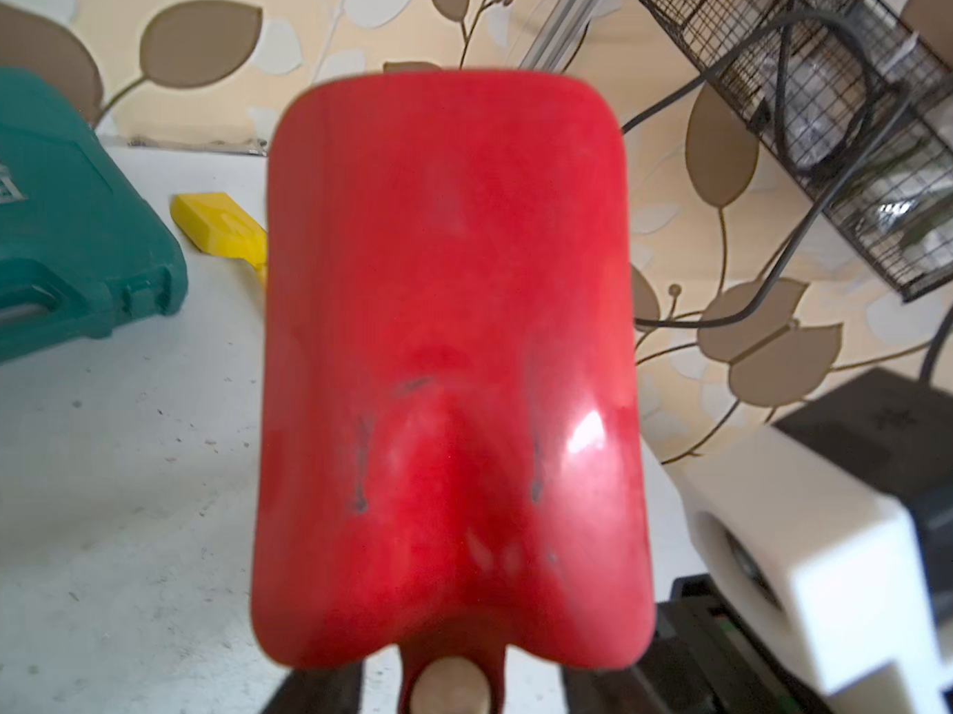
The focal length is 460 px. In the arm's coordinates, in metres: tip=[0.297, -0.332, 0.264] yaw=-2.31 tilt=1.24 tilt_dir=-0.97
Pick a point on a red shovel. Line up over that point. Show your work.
Red shovel: at (449, 535)
Spot straight below the gripper: (465, 641)
Gap right in the image ≈ -0.019 m
Gap up in the image ≈ 0.009 m
Image right, in the arm's axes = (cos(yaw), sin(yaw)) = (cos(-2.31), sin(-2.31)) = (-0.674, -0.739)
Image up, in the arm's axes = (-sin(yaw), cos(yaw)) = (0.739, -0.674)
Move = gap right × image right + gap up × image up = -0.019 × (-0.674, -0.739) + 0.009 × (0.739, -0.674) = (0.019, 0.008) m
Goal = tip + move = (0.297, -0.332) + (0.019, 0.008) = (0.316, -0.324) m
Length of the move = √(0.019² + 0.008²) = 0.021 m
Already lined up (within 0.02 m)? 0.021 ≥ 0.02, so no
